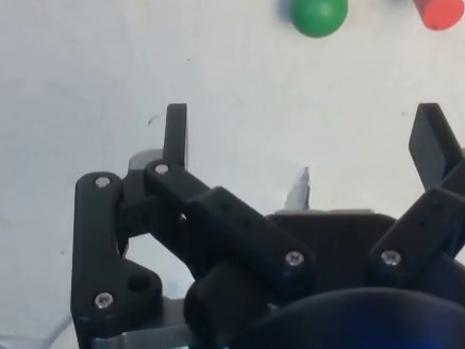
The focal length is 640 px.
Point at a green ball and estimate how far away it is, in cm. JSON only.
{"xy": [318, 0], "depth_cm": 46.7}
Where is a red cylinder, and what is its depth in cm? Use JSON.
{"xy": [438, 2], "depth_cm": 44.2}
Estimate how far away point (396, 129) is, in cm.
59.8
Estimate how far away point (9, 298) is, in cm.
77.5
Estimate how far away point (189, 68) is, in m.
0.546
